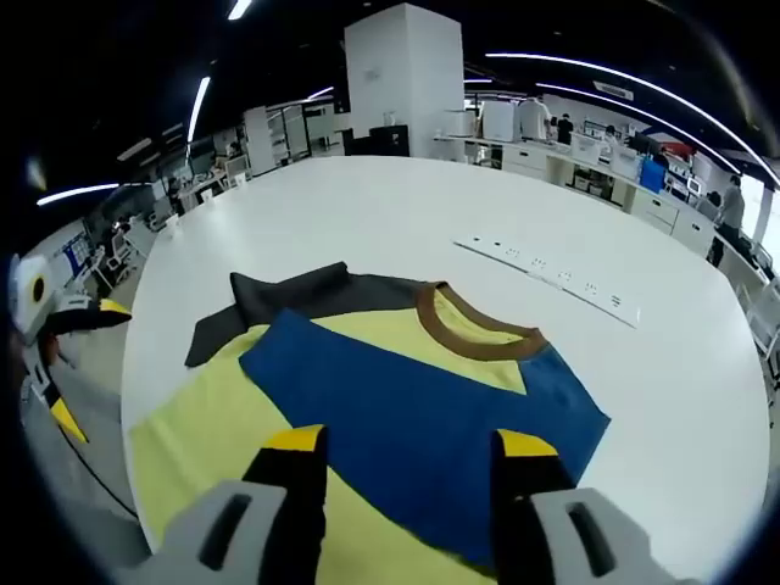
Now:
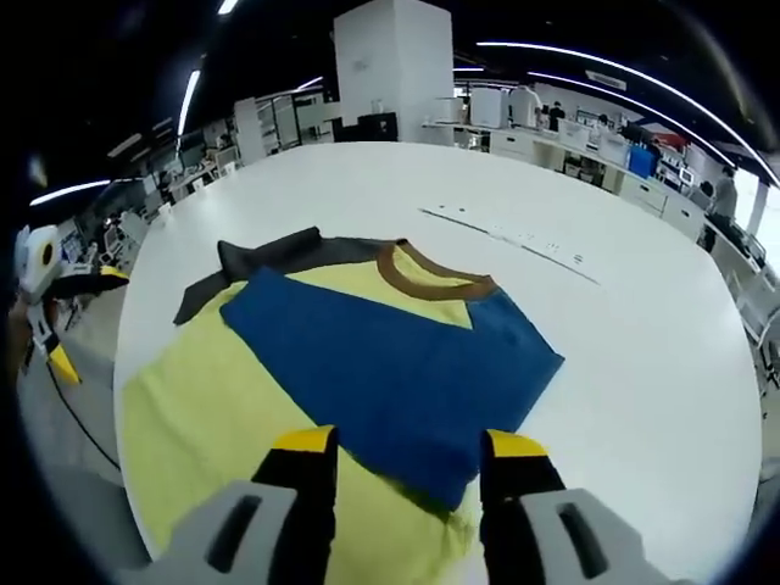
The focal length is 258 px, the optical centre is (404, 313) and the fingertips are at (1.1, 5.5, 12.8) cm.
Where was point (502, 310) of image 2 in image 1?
[552, 368]
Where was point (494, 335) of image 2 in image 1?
[545, 398]
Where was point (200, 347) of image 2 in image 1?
[216, 398]
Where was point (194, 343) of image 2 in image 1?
[209, 391]
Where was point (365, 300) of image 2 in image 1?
[409, 359]
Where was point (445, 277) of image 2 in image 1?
[493, 330]
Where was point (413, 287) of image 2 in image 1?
[460, 343]
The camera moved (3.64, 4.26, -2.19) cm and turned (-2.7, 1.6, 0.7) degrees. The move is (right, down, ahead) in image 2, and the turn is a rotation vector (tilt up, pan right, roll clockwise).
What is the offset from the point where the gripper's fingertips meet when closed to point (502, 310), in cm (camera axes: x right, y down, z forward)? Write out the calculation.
In image 1: (552, 368)
Lens distortion: too large to triangulate
Depth by eye ~ 23.0 cm
Right of the camera ~ 9.3 cm
Down from the camera ~ -0.3 cm
From the fingertips = (right, down, depth) - fingertips = (9.3, -0.3, 23.0) - (1.1, 5.5, 12.8) = (8.2, -5.8, 10.2) cm
Between the fingers? no
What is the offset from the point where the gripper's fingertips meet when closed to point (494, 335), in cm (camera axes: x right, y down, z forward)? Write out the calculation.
In image 1: (545, 398)
Lens distortion: too large to triangulate
Depth by eye ~ 20.9 cm
Right of the camera ~ 7.6 cm
Down from the camera ~ 1.9 cm
From the fingertips = (right, down, depth) - fingertips = (7.6, 1.9, 20.9) - (1.1, 5.5, 12.8) = (6.5, -3.6, 8.1) cm
Between the fingers? no
